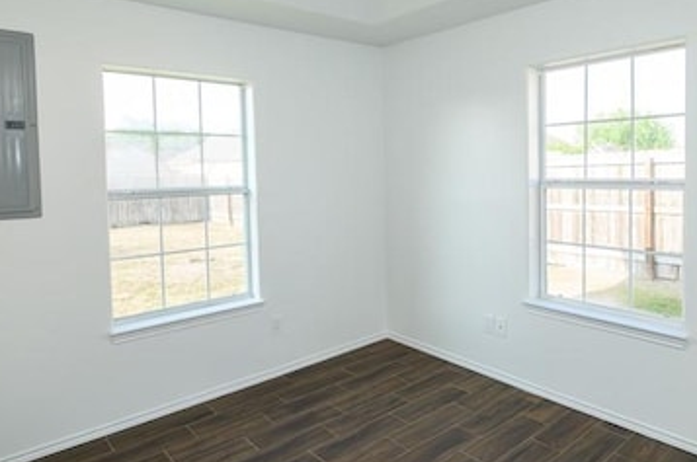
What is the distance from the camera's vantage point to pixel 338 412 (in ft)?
10.7

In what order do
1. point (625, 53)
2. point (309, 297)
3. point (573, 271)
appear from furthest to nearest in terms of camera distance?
point (309, 297)
point (573, 271)
point (625, 53)

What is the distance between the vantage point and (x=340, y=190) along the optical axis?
4039 millimetres

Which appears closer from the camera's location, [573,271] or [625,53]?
[625,53]

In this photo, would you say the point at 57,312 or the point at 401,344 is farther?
the point at 401,344

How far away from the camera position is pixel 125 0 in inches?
116

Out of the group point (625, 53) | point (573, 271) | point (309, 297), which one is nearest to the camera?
point (625, 53)

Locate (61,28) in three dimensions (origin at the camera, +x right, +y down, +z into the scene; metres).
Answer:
(-1.55, -1.12, 2.77)

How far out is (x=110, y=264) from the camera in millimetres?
3082

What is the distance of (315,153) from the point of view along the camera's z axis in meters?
3.86

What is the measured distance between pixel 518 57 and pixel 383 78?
4.42 ft

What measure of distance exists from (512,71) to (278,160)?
69.7 inches

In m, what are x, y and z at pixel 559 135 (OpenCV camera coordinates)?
(1.38, -0.63, 3.10)

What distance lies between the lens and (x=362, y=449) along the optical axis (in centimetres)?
284

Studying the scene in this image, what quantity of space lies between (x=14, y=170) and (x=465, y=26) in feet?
9.54

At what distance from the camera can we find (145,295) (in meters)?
3.31

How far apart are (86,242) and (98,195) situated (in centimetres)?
27

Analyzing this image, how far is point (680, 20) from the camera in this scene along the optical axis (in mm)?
2354

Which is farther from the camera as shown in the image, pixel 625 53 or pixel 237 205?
pixel 237 205

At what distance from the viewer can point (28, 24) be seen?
2.68 metres

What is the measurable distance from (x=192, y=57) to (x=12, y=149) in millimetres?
1125

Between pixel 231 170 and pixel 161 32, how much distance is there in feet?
3.29

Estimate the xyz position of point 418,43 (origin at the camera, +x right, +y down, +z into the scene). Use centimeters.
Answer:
(57, -150, 382)
